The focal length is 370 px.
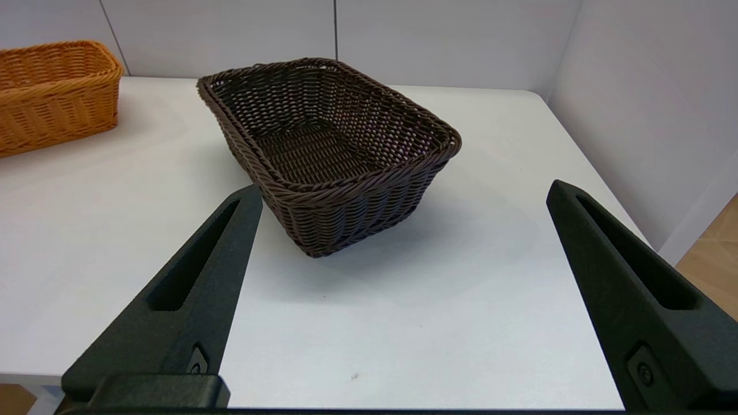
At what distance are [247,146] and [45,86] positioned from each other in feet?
1.118

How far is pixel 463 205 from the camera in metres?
0.457

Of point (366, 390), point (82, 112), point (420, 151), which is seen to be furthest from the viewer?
point (82, 112)

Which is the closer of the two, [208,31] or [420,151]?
[420,151]

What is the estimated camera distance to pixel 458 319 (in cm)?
33.1

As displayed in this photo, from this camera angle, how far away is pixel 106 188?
0.468m

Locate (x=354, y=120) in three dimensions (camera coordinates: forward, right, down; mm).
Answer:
(509, -21, -122)

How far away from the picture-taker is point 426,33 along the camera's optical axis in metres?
0.659

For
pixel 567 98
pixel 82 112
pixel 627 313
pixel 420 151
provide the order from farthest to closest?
pixel 567 98 > pixel 82 112 > pixel 420 151 > pixel 627 313

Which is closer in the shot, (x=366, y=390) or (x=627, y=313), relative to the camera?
(x=627, y=313)

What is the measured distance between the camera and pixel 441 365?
297 millimetres

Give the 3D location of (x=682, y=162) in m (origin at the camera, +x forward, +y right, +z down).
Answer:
(0.417, 0.354, -0.054)

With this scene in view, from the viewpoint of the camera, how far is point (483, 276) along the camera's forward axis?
36.9 cm

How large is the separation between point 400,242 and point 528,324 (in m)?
0.147

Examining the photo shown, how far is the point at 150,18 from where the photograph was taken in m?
0.653

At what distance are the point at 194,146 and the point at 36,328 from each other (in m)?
0.306

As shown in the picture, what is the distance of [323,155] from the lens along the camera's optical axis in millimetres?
503

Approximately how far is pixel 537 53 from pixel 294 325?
64.1 centimetres

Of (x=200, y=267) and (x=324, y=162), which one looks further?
(x=324, y=162)

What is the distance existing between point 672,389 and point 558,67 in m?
0.749

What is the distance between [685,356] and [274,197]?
28.5 cm

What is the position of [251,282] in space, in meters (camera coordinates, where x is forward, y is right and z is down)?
(0.359, -0.114, 0.070)

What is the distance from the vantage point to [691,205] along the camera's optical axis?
406 millimetres
